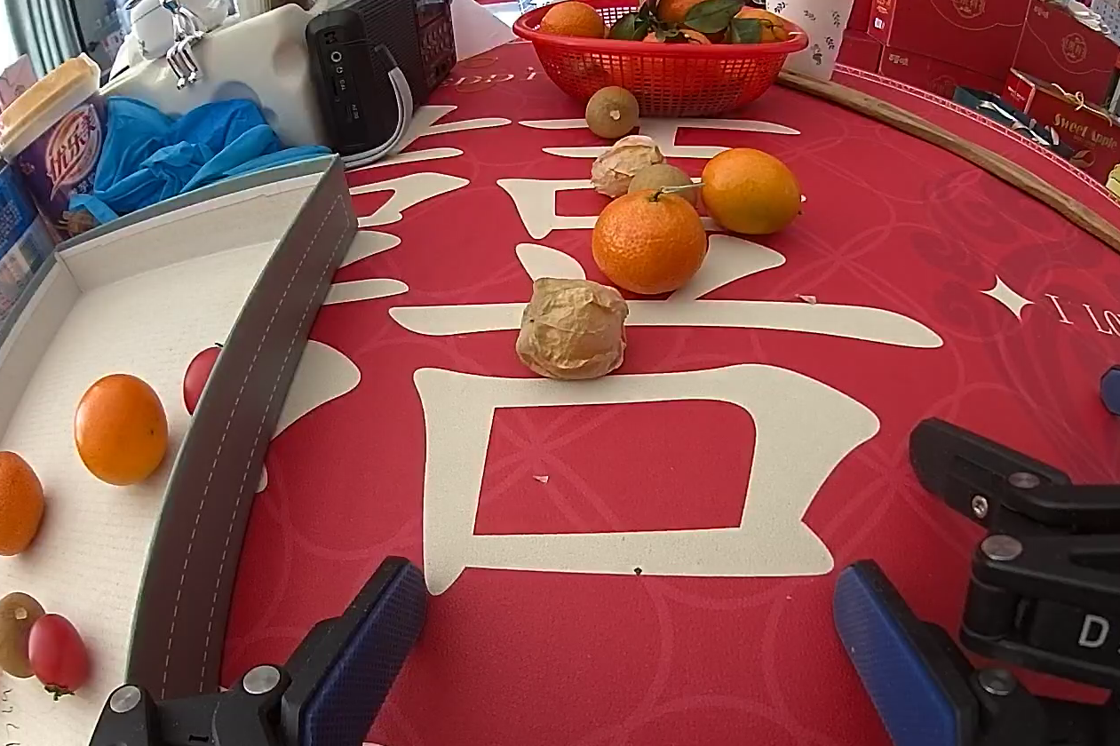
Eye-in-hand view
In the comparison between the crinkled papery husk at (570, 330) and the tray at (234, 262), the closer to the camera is the crinkled papery husk.
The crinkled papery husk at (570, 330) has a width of 27 millimetres.
